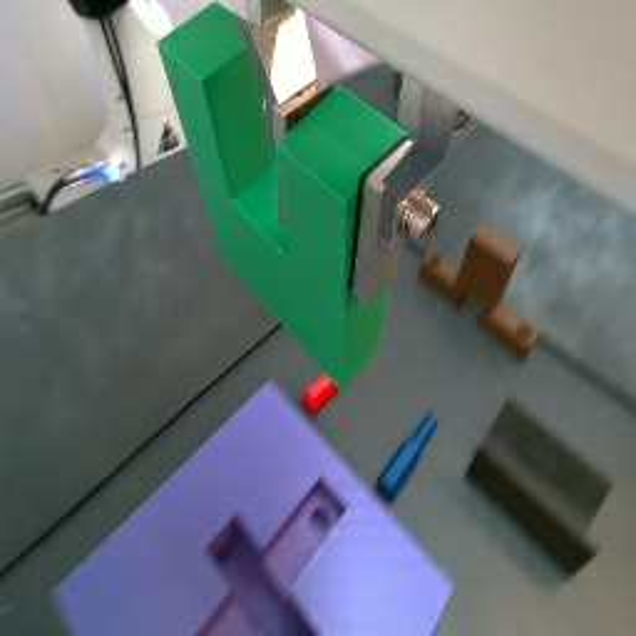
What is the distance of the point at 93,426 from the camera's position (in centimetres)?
40.1

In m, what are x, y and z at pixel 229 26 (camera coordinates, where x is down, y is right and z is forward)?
(-0.088, -0.032, 0.153)

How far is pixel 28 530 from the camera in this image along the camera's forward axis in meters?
0.37

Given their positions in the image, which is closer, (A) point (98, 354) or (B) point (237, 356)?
(A) point (98, 354)

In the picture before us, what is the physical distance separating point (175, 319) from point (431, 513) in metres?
0.33

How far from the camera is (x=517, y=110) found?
0.06 meters

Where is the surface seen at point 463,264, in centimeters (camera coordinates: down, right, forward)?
(-6.0, 21.7, 55.1)

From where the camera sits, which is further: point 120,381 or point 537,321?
point 537,321

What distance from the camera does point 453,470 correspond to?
0.45 meters

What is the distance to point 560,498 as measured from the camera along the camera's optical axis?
426 mm

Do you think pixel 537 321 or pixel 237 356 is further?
pixel 537 321

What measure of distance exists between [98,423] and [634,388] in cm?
65.8

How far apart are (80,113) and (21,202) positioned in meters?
0.17

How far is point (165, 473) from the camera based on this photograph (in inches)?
16.55

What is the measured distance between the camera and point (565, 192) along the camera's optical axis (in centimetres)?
56.6

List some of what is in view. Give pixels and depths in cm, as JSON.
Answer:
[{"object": "board", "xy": [252, 535], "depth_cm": 33.8}]

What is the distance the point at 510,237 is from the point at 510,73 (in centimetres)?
60.4

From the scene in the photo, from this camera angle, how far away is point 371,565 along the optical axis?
33.1cm
